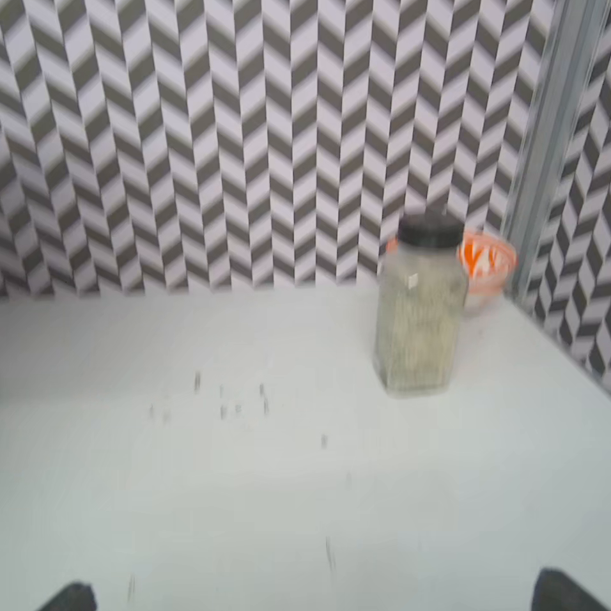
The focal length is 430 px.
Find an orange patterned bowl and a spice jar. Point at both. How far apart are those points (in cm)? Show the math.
Orange patterned bowl: pixel (489, 261), depth ≈ 42.1 cm
Spice jar: pixel (416, 317), depth ≈ 29.8 cm
Difference across the image ≈ 12.8 cm
Depth difference = 42.1 − 29.8 = 12.3 cm
Straight-line distance = √(difference across the image² + depth difference²) = √(12.8² + 12.3²) = 17.8 cm
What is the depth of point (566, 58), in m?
0.409
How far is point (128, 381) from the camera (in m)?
0.351
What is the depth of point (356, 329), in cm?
42.8
